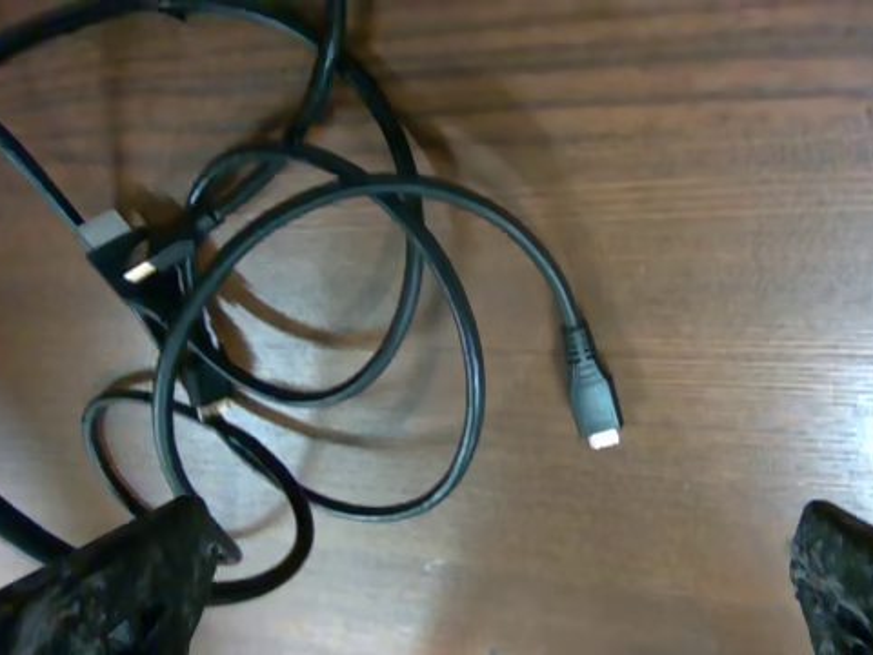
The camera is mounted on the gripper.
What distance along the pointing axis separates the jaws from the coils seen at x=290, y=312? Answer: ~126 mm
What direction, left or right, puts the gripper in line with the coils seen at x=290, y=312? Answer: left
